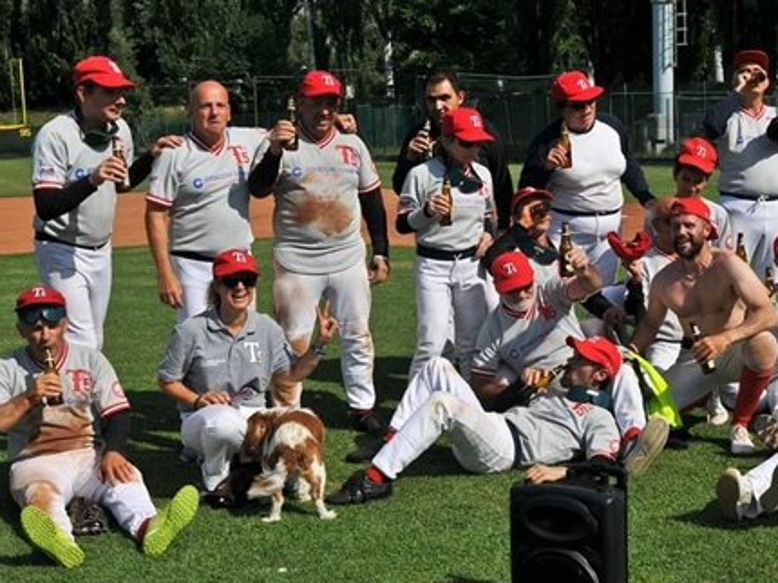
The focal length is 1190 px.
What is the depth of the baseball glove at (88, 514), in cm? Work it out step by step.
Opposite edges: (68, 516), (107, 516)
True size ≈ 18.4 cm
Size in pixels = 107 - 68 = 39 px
Distance from the camera = focal length × true size / size in pixels = 1190 × 18.4 / 39 = 561.4 cm
